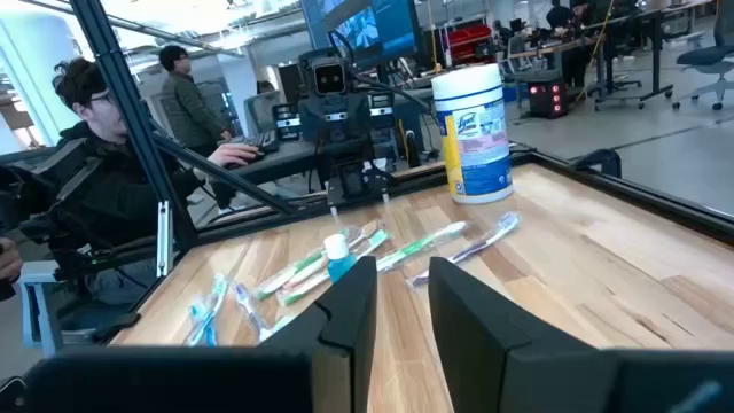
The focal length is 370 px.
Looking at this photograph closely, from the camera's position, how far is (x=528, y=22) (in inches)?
213.78

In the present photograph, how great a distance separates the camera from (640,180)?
8.397 ft

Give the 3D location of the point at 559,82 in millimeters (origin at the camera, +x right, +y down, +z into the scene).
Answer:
(2385, -1564, 4607)

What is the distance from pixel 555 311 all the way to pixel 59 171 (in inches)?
38.46

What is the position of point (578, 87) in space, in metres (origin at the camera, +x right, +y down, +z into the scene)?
(2.826, -1.605, 4.951)

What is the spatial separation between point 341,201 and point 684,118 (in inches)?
164.24

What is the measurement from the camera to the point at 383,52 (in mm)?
1129

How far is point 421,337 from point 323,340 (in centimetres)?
32.2

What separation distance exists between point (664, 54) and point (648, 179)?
3251mm

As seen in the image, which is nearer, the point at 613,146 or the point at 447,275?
the point at 447,275

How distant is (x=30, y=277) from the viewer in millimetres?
1135

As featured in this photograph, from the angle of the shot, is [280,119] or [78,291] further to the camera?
[78,291]

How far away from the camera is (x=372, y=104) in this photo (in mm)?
565

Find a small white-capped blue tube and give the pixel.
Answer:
(338, 258)

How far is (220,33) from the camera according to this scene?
445.0 centimetres

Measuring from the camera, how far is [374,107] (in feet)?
1.859

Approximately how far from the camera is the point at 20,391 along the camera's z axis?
0.365 meters

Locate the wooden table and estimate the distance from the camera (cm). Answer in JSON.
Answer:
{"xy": [596, 275], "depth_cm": 38.3}

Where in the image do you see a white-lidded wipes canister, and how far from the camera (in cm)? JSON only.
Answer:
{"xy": [476, 133], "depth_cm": 58.1}

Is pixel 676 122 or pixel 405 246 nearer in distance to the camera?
pixel 405 246
